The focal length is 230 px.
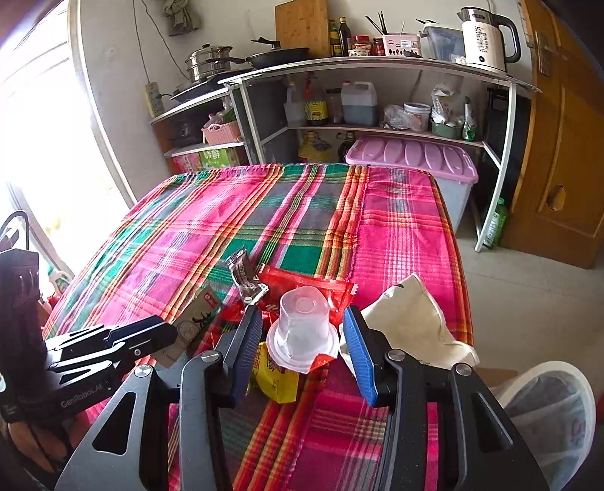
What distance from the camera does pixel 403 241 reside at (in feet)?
0.698

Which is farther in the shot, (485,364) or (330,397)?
(485,364)

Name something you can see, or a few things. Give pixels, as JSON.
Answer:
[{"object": "red wrapper", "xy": [302, 281]}]

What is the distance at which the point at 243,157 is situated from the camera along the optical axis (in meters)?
1.074

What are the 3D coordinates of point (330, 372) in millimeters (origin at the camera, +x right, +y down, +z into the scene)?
(20, 79, 140)

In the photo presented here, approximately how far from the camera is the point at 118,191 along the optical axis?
102.4 cm

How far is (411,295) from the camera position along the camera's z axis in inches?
5.83

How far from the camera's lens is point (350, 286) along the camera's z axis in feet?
0.570

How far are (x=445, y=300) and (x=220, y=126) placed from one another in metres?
1.032

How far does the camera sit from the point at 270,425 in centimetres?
11.8

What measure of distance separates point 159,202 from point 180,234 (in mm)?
174

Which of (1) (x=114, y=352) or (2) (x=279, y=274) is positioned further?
(2) (x=279, y=274)

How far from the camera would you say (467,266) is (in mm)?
737

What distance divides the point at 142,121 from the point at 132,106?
0.117 meters

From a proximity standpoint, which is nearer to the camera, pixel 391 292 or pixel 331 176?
pixel 391 292

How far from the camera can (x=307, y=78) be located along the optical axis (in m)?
0.843

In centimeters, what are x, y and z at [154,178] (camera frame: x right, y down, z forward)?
(-89.2, -46.0, 115.8)

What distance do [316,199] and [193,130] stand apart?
3.837 feet
